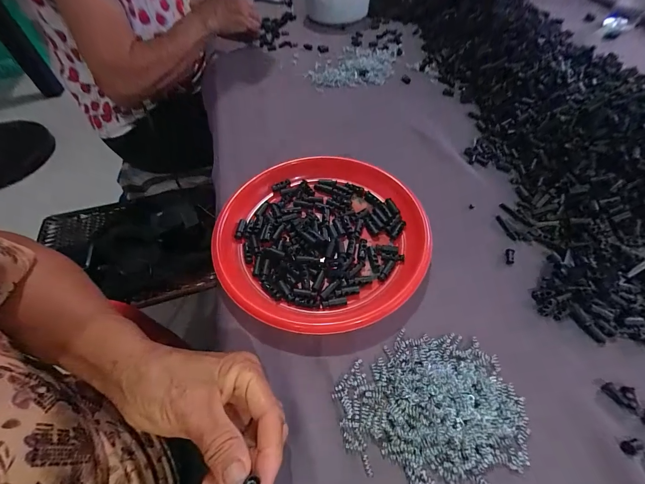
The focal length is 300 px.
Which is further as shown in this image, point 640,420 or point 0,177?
point 0,177

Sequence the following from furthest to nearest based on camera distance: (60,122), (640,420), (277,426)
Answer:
(60,122)
(640,420)
(277,426)

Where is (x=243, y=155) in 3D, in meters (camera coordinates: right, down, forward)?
(-0.183, -0.199, 0.691)

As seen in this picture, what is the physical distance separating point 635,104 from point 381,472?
50.4 cm

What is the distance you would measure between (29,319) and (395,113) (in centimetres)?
57.4

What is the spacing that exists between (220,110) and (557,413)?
2.206 ft

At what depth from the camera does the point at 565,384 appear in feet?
0.821

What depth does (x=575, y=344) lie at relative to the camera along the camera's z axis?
0.883ft

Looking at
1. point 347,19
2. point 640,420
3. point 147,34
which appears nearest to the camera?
point 640,420

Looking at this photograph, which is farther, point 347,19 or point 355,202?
point 347,19

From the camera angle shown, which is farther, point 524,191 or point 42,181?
point 42,181

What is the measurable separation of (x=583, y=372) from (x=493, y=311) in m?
0.079

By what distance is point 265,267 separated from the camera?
316mm

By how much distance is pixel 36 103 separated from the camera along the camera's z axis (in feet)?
4.517

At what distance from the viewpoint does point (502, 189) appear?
0.379 meters

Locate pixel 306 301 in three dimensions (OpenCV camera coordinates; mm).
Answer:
(-16, 59, 295)

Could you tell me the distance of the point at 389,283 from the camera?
305 millimetres

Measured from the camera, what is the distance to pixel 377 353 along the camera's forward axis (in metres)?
0.271

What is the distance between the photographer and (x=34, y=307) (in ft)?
0.791

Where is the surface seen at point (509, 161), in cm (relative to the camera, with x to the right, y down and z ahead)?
(25.3, -10.9, 40.5)

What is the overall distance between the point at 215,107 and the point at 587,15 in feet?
2.717

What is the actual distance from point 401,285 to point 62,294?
11.73 inches

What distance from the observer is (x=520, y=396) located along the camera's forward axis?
244 millimetres
